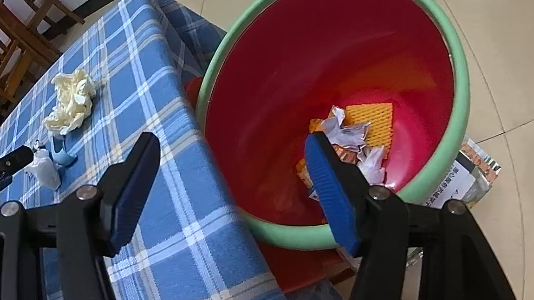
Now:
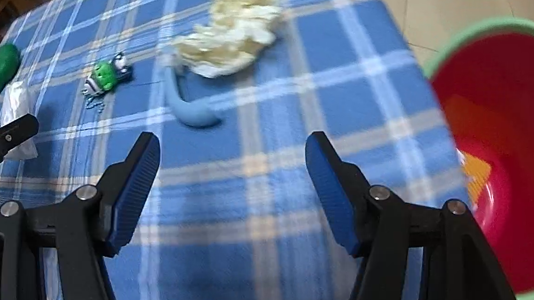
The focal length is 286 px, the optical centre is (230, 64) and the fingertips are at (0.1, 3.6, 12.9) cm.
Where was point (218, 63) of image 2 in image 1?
[67, 125]
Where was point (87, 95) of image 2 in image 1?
[27, 172]
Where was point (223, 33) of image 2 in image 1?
[63, 107]
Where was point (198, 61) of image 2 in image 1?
[60, 128]
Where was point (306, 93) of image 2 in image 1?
[110, 122]
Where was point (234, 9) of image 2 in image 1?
[68, 91]
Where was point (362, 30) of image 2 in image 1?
[141, 68]
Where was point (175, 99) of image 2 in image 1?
[57, 153]
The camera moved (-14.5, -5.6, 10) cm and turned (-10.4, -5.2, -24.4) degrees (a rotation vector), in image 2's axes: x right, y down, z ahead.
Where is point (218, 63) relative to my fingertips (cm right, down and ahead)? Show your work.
Same point in image 1: (67, 125)
Lens distortion: too large to triangulate
Depth by eye ≈ 18.6 cm
Right of the camera = (x - centre x) · depth / focal length = (218 - 230) · 18.6 / 286 = -0.8 cm
Down from the camera = (y - centre y) · depth / focal length = (63 - 64) · 18.6 / 286 = -0.1 cm
Offset = (right, down, depth) - fingertips = (-0.8, -0.1, 18.6) - (0.1, 3.6, 12.9) = (-0.9, -3.7, 5.7) cm
Between the fingers? no
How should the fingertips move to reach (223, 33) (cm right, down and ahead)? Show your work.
Same point in image 1: (63, 107)
Lens distortion: too large to triangulate
Depth by eye ≈ 18.2 cm
Right of the camera = (x - centre x) · depth / focal length = (223 - 230) · 18.2 / 286 = -0.4 cm
Down from the camera = (y - centre y) · depth / focal length = (33 - 64) · 18.2 / 286 = -2.0 cm
Offset = (right, down, depth) - fingertips = (-0.4, -2.0, 18.2) - (0.1, 3.6, 12.9) = (-0.5, -5.6, 5.3) cm
Between the fingers? no
